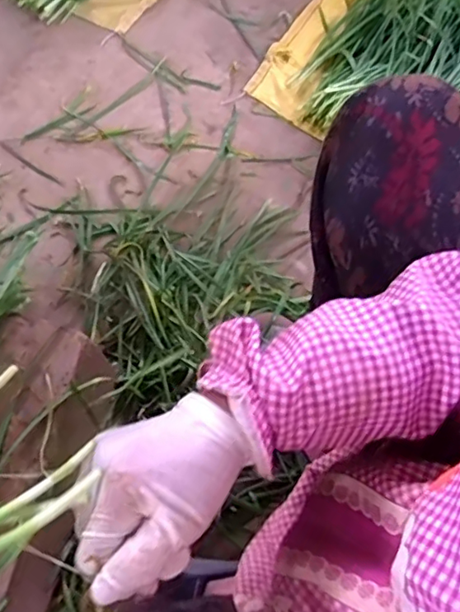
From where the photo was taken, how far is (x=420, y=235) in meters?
0.42

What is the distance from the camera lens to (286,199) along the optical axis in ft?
2.73

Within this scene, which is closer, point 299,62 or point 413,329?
point 413,329

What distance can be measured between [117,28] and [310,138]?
0.38m

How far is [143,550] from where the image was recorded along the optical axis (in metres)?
0.27

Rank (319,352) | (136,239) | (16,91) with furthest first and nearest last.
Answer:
(16,91) → (136,239) → (319,352)

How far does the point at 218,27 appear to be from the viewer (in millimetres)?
920

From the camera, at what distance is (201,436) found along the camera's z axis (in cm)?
30.0

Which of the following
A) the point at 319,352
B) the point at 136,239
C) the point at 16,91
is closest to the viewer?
the point at 319,352

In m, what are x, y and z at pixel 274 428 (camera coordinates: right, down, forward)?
(0.023, 0.067, 0.315)

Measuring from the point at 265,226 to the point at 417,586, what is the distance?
0.61 meters

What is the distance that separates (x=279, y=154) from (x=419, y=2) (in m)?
0.33

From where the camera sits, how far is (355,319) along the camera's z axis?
349mm

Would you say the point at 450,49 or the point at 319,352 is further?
the point at 450,49

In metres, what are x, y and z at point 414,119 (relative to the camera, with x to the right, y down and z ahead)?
(0.134, -0.139, 0.415)

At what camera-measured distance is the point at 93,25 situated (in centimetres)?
90.5

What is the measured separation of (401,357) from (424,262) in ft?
0.27

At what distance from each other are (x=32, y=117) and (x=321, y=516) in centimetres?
76.2

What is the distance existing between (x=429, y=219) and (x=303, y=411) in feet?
0.62

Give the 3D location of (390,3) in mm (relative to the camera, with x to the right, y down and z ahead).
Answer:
(250, -480, 872)

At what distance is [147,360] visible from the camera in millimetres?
725

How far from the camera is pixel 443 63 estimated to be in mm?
815
